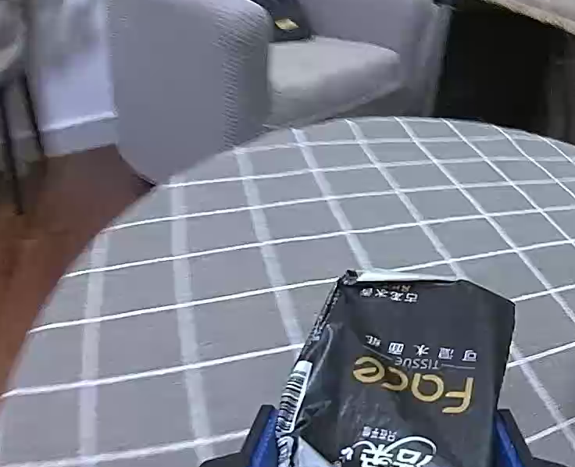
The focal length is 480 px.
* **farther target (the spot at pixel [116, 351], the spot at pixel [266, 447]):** the spot at pixel [116, 351]
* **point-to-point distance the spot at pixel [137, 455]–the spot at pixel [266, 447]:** 67 mm
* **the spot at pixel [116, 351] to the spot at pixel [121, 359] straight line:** 5 mm
